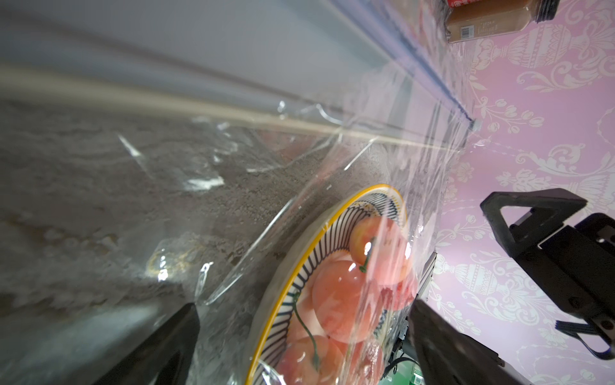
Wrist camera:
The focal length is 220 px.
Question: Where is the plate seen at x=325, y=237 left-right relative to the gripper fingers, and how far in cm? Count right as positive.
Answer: +1.3

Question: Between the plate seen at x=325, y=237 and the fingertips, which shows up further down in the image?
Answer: the fingertips

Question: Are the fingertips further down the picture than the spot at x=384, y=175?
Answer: yes

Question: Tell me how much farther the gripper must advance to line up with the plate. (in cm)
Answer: 5.1

